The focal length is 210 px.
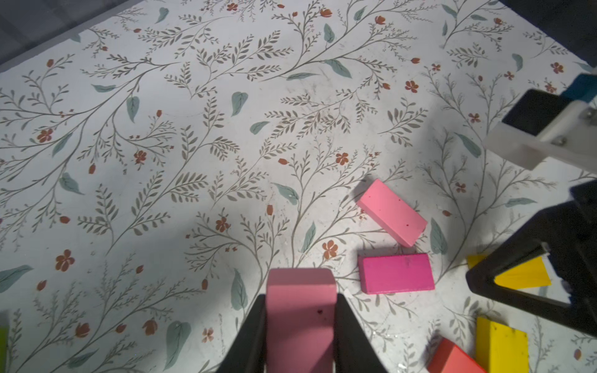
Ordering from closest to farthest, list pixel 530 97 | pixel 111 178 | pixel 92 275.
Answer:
pixel 530 97 < pixel 92 275 < pixel 111 178

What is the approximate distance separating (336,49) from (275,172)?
0.174m

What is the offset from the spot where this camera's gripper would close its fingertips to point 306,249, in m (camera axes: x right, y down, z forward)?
(0.007, 0.006, 0.103)

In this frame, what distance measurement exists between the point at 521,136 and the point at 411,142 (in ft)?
0.294

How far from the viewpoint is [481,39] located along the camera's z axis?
27.8 centimetres

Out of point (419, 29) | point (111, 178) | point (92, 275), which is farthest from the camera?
point (419, 29)

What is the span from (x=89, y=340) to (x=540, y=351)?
0.383 m

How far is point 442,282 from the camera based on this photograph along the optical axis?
0.194 meters

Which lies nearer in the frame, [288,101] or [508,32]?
[288,101]

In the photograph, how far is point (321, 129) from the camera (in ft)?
0.767

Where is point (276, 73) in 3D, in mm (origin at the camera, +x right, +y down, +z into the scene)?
(-26, -128, 253)

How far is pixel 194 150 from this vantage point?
0.222m

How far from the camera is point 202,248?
0.639 ft

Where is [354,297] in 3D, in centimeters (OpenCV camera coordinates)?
(5.1, 9.4, 18.8)

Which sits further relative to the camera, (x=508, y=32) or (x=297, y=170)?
(x=508, y=32)

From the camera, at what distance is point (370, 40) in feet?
0.892

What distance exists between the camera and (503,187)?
22.0 centimetres

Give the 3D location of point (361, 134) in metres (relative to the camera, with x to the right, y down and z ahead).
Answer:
(0.071, -0.054, 0.233)

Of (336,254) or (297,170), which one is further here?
(297,170)

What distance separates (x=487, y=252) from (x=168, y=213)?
0.311 metres

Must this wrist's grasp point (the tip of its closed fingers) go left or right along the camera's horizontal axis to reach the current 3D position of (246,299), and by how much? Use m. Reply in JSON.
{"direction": "left", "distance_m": 0.045}

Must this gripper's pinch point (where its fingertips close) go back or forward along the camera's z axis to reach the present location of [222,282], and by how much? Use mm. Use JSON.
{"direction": "forward", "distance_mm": 92}

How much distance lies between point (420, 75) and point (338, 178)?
0.549ft

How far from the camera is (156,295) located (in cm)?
18.3

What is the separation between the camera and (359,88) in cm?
25.1

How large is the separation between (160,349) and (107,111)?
23.4 cm

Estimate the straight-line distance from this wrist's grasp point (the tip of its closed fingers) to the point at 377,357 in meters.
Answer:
0.041
